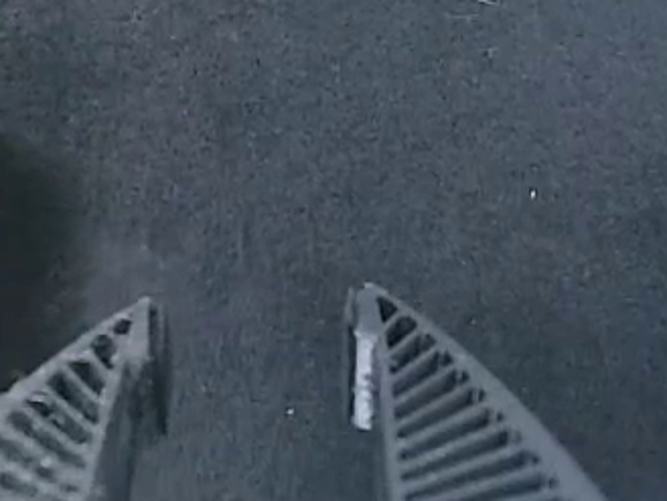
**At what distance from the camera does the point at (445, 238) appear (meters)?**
0.21 m

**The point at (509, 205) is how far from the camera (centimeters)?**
22 cm

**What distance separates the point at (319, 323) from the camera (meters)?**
0.20 m

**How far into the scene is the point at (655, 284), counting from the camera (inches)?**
8 in

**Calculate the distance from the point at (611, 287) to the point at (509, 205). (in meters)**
0.03 m

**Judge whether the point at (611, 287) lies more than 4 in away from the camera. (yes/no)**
yes

